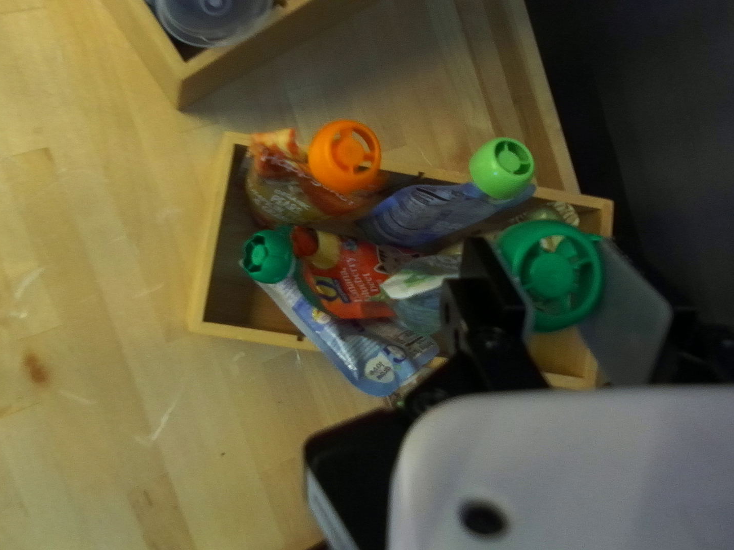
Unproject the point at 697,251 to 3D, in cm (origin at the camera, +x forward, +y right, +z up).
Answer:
(59.5, 35.3, 2.6)

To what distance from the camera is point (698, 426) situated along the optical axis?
7.7cm

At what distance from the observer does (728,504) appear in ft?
0.219

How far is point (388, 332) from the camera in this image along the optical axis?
1.086ft

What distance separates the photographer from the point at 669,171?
594 millimetres

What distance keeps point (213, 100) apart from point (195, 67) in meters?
0.070

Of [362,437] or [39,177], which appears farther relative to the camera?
[39,177]

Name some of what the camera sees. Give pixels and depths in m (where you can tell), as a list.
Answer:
- pouch box [208,245]: 0.321 m
- green cap [554,274]

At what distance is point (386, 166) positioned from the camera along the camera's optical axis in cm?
34.4

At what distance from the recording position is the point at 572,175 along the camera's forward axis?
49.8cm

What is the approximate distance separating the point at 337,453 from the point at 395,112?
1.225ft

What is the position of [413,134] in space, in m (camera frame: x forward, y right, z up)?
(0.438, 0.038, 0.115)

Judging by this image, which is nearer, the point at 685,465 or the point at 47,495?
the point at 685,465

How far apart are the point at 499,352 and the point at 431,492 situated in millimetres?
48

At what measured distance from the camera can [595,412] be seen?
79mm

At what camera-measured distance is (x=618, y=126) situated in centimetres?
62.7

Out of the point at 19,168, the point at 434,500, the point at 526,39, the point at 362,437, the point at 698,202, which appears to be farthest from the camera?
the point at 698,202

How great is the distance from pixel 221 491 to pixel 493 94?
386mm
